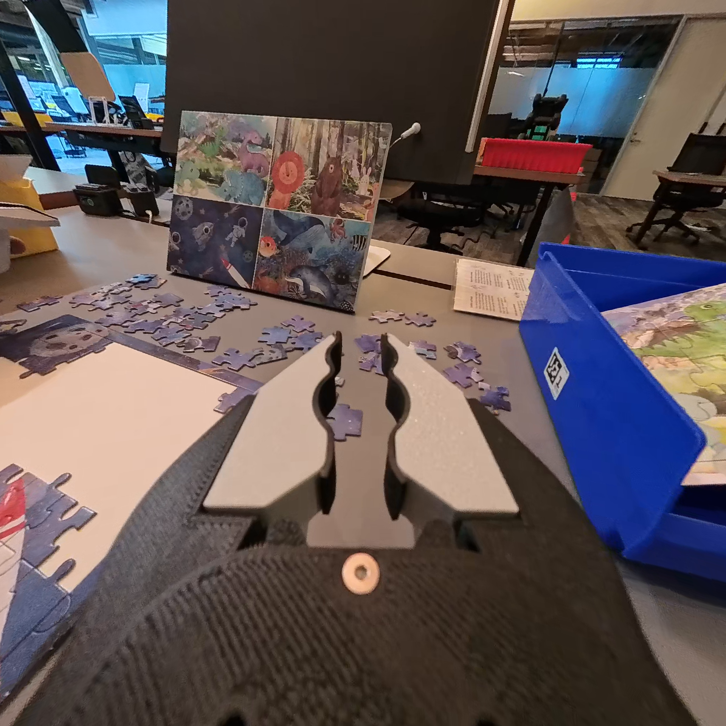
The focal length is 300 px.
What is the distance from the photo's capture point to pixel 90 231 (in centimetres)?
60.0

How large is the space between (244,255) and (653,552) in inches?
18.88

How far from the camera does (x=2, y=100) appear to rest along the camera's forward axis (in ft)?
12.345

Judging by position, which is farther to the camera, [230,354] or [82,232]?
[82,232]

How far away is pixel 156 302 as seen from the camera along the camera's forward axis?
39.3 cm

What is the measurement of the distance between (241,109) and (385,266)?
298 millimetres

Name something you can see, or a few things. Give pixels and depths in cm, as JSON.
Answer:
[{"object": "printed sheet", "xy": [491, 290], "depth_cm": 47.4}, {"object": "white board", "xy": [98, 412], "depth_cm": 24.6}, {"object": "blue bin", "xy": [608, 412], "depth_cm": 18.4}]

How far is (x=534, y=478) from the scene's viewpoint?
0.070m

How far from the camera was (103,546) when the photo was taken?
171 mm

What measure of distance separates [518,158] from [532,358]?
4.853 ft

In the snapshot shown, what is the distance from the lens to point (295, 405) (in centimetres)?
9.0

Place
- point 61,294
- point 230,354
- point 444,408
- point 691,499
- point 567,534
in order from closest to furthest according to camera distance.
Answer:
point 567,534 → point 444,408 → point 691,499 → point 230,354 → point 61,294

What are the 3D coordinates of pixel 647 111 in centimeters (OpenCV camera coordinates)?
(442.4, -391.7, 474.2)

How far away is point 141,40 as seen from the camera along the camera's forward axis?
497.5 centimetres

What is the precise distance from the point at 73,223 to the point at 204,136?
0.442 metres

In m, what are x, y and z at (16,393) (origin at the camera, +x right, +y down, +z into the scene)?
(-0.293, 0.026, 0.257)

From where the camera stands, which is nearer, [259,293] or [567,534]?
[567,534]

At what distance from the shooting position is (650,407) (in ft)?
0.491
